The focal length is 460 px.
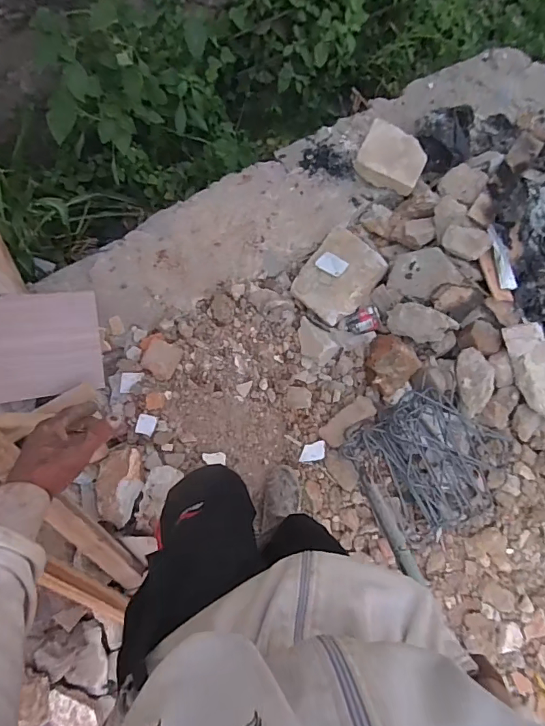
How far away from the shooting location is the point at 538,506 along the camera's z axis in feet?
4.65

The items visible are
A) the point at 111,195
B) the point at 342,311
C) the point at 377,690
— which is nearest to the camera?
the point at 377,690

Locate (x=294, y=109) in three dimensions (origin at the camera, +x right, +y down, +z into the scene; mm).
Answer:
(98, -1099, 2003)

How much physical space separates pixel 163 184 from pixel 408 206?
1.02 m

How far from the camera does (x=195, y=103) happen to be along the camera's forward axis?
1.71 metres

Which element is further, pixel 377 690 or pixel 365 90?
pixel 365 90

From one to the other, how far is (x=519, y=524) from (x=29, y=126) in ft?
6.76

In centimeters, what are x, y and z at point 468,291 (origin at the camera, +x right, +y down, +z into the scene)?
(58.6, -21.4, 138.1)

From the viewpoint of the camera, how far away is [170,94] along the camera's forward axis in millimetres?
1652

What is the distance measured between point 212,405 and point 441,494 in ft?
2.44

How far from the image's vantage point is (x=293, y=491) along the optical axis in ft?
4.44

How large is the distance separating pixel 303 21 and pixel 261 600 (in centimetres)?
189.0

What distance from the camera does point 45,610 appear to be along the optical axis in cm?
123.9

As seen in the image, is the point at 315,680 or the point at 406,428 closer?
the point at 315,680

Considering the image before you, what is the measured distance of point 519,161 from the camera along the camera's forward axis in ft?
4.65

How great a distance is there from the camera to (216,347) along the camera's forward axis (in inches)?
57.15

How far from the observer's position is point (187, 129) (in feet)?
5.95

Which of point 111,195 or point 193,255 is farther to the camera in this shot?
point 111,195

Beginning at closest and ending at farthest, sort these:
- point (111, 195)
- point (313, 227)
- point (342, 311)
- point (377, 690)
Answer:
point (377, 690)
point (342, 311)
point (313, 227)
point (111, 195)

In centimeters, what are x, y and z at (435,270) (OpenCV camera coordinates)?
(48.4, -27.6, 137.3)

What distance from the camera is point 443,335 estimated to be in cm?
137.2

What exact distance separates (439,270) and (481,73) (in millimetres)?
835

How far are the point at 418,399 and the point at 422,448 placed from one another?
14.5cm
